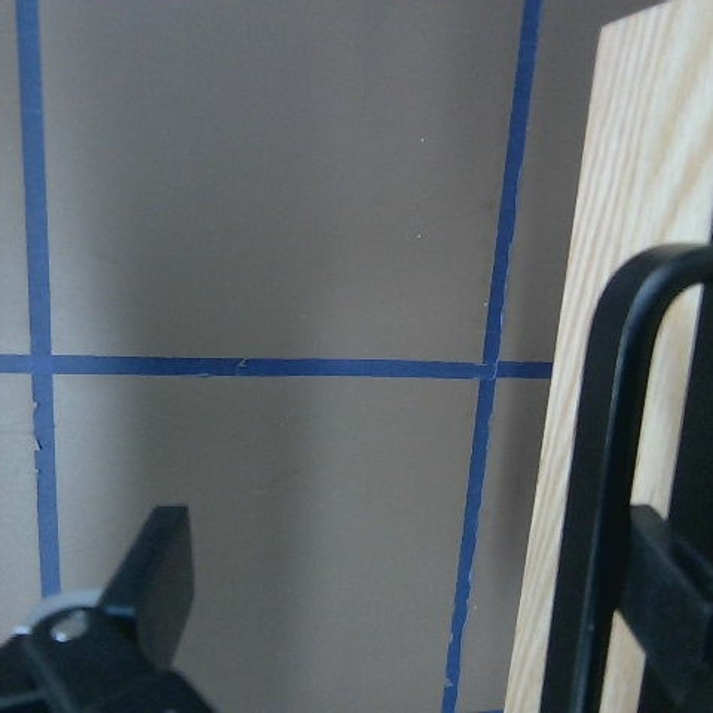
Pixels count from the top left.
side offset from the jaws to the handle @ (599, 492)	1.4 inches right
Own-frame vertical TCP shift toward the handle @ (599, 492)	up
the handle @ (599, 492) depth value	5.2 inches
